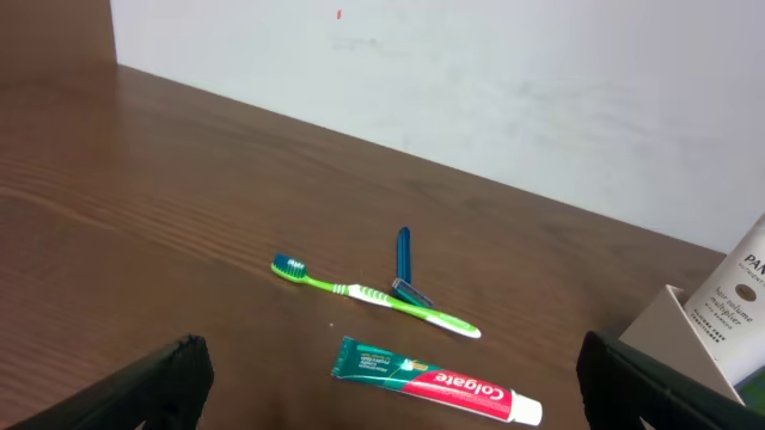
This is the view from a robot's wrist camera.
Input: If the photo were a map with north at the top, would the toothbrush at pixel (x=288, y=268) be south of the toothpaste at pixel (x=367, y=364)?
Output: no
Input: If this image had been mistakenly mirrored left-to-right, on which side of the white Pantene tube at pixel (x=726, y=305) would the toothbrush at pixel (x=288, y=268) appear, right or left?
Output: right
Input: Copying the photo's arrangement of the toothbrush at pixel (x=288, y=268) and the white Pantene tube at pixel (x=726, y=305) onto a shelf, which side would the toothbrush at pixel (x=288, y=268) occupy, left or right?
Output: left
